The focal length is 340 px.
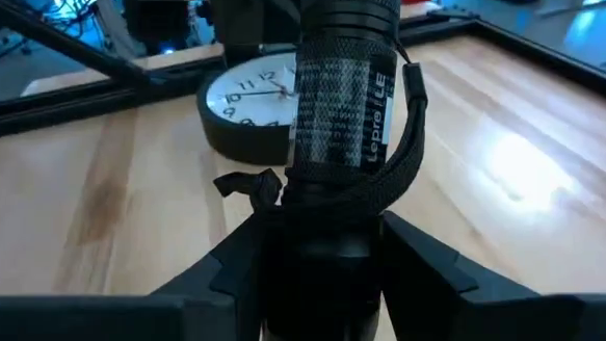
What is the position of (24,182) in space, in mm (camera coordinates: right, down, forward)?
(-300, 13, 355)

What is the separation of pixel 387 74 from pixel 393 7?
1.8 cm

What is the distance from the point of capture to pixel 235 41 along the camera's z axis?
8.91 inches

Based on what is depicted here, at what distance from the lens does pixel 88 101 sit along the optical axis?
1.463ft

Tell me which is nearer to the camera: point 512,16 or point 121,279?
point 121,279

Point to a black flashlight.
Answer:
(343, 99)

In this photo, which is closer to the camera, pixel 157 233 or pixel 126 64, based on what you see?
pixel 157 233

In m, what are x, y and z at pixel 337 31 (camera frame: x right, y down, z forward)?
(0.009, -0.036, 0.087)

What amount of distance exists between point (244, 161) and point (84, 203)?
16.0cm

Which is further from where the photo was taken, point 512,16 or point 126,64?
point 512,16

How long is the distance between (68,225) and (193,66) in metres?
0.28

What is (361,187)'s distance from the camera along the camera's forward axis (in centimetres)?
8.5

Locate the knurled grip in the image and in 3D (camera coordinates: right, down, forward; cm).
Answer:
(325, 218), at (0.6, 1.2, 8.2)

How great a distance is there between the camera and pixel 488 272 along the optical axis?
0.07 m

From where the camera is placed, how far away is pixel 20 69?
7.440ft

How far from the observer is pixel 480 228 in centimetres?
26.1

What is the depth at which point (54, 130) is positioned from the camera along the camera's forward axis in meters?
0.43

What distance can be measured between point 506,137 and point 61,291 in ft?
1.37

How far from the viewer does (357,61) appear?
0.281 ft
